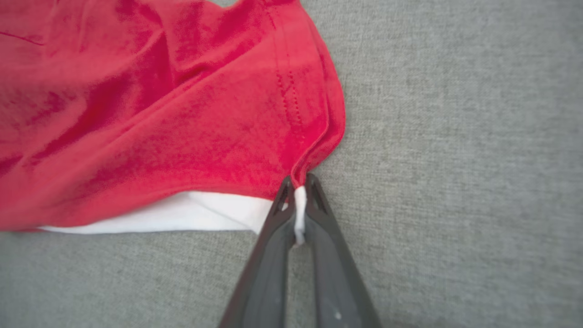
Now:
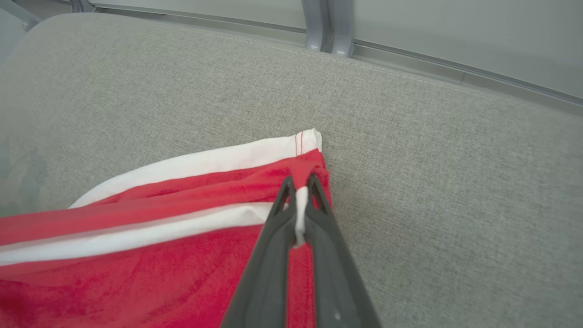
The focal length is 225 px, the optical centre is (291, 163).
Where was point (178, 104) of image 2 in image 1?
out of view
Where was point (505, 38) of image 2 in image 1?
out of view
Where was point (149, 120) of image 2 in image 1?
out of view
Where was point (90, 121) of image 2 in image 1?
out of view
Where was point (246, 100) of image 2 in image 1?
out of view
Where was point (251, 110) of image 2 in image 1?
out of view
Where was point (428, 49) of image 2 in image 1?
out of view
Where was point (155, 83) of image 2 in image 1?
out of view
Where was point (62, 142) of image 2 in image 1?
out of view
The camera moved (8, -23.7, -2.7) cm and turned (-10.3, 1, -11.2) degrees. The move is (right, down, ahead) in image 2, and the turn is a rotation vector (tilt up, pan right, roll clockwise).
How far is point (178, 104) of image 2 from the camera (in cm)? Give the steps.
Same point in image 1: out of view, so can't triangulate
Estimated depth ~ 20.2 cm
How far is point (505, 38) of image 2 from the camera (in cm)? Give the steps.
Same point in image 1: out of view, so can't triangulate
Estimated depth ~ 33.3 cm
